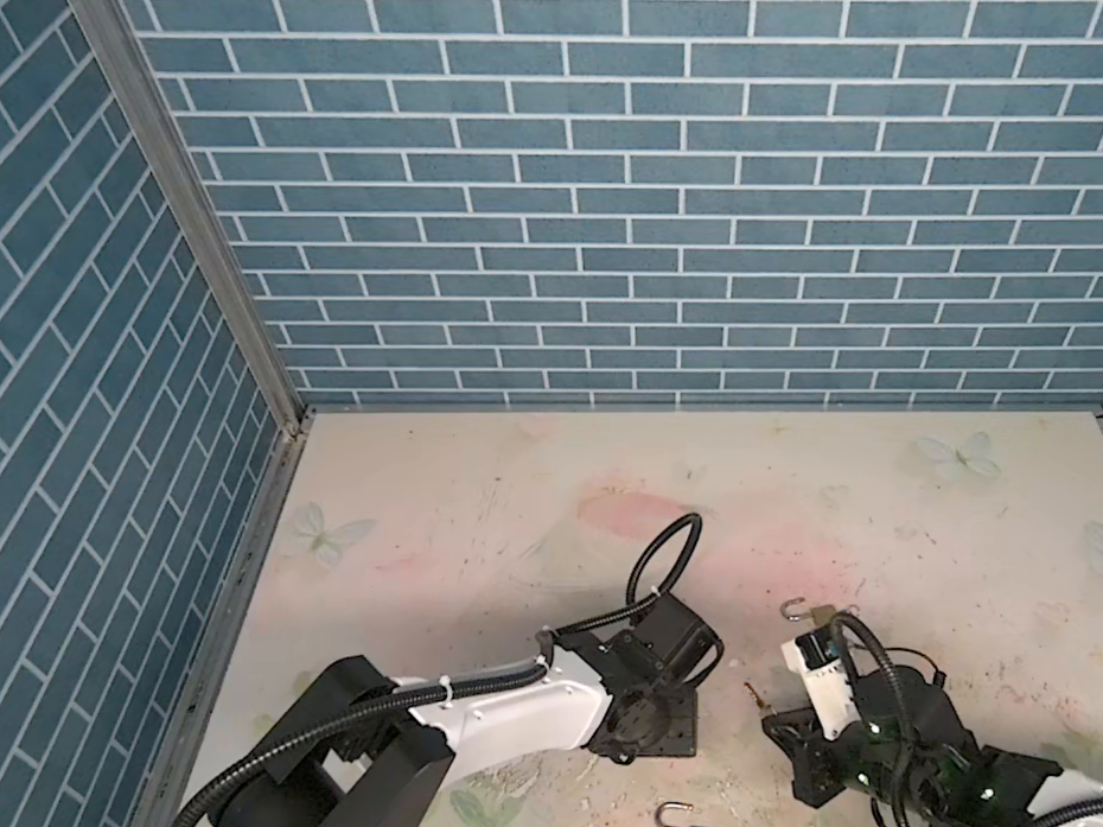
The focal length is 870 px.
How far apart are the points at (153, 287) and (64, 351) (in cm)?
16.8
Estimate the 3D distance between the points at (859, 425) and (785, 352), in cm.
14.9
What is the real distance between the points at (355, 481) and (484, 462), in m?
0.169
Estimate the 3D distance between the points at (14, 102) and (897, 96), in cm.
82.8
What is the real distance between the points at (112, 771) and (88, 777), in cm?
3.4
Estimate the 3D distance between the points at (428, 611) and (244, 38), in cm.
63.4
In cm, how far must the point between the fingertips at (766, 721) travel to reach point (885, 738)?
20.2
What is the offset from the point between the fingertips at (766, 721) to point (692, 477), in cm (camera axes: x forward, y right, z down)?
32.0, -6.6, -24.0
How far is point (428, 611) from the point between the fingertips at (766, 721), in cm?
42.9
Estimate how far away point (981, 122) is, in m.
0.949
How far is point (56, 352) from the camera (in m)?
0.803
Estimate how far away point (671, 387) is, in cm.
124.8
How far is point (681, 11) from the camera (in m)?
0.858
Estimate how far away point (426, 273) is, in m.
1.101
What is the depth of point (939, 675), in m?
0.723
